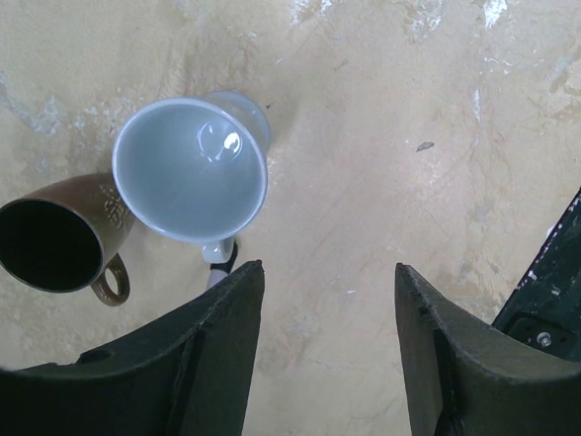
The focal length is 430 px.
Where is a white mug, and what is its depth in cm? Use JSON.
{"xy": [192, 143], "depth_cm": 30.1}
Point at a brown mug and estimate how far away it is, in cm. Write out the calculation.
Position in the image: (60, 228)
Endpoints: (57, 292), (64, 180)
Apparent span = √((64 − 57)² + (292 − 180)²) = 112 px
True span ≈ 7.3 cm
Depth = focal length × true span / apparent span = 430 × 7.3 / 112 = 28.0 cm
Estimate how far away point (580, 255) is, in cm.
38.2
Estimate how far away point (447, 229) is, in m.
0.369
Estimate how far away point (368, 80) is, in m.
0.317
